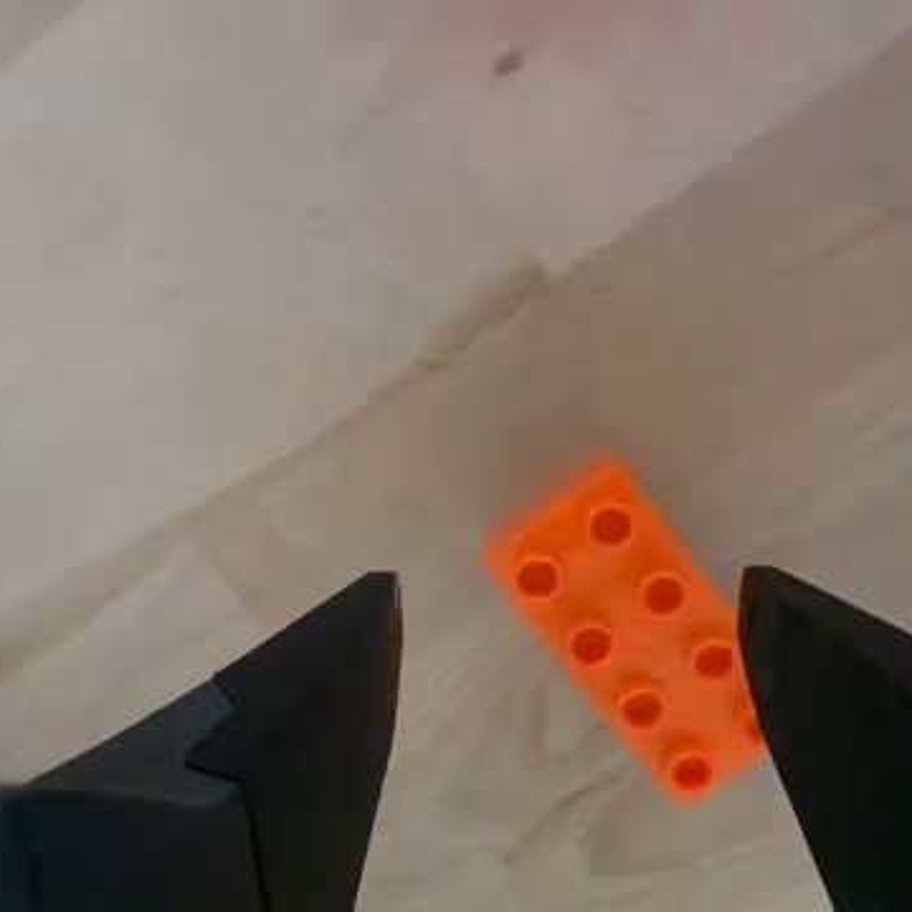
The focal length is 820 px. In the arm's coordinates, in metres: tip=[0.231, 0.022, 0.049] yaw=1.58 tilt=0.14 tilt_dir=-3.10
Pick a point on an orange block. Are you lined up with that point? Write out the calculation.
Orange block: pixel (634, 624)
Where the gripper would land: (554, 525)
Offset right in the picture ≈ 0.015 m
Offset up in the picture ≈ -0.018 m
Picture right, in the arm's axes = (cos(yaw), sin(yaw)) = (cos(1.58), sin(1.58)) = (-0.009, 1.000)
Picture up, in the arm's axes = (-sin(yaw), cos(yaw)) = (-1.000, -0.009)
Move = offset right × picture right + offset up × picture up = 0.015 × (-0.009, 1.000) + (-0.018) × (-1.000, -0.009) = (0.018, 0.015) m
Target = tip + move = (0.231, 0.022) + (0.018, 0.015) = (0.249, 0.037) m
Length of the move = √(0.018² + 0.015²) = 0.023 m
Lined up (within 0.02 m)? 0.023 ≥ 0.02, so no
